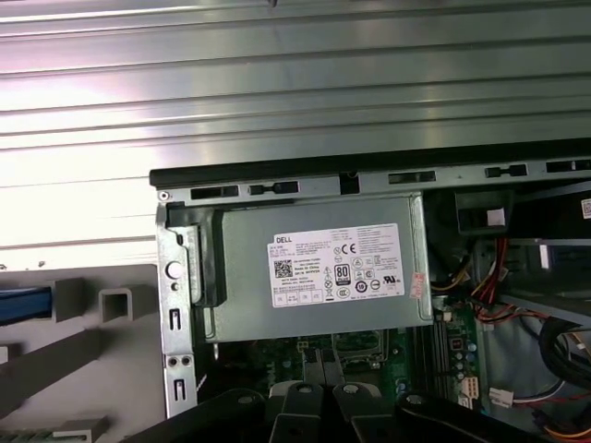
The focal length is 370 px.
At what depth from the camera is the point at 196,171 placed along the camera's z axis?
20.4 cm

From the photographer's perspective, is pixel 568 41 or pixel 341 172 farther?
pixel 568 41

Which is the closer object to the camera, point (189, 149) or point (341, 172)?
point (341, 172)

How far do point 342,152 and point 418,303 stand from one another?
0.21 metres

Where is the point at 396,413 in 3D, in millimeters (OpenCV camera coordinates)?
(27, 51, 98)

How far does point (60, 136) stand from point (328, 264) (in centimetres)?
33.2

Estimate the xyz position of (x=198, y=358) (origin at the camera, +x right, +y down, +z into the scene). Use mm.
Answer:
(-55, 74, 204)

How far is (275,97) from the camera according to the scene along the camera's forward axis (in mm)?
380

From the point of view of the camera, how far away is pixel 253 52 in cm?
38.1

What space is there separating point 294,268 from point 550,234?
196 millimetres

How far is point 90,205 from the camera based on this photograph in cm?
37.4

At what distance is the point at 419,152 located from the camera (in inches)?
8.13

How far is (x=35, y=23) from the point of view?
381 millimetres

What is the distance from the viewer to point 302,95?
14.98 inches

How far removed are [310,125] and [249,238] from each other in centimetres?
20.5

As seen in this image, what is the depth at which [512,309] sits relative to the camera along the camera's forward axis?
0.34 metres

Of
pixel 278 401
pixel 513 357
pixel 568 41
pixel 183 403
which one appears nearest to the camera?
pixel 278 401
